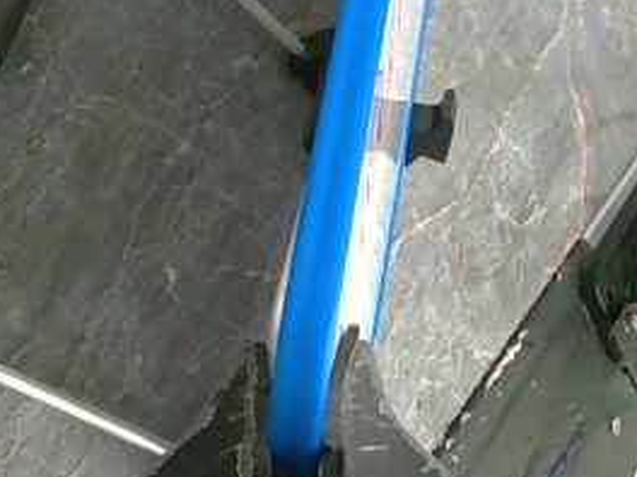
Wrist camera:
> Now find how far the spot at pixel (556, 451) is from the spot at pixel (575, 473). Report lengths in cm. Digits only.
1.9
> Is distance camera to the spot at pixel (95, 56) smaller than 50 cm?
yep
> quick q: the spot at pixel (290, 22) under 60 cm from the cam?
yep
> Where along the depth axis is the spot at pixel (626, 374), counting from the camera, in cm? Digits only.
48.4
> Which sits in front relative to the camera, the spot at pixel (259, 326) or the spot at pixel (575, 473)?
spot at pixel (259, 326)
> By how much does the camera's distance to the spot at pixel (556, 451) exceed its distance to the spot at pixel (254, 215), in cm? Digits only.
11.3
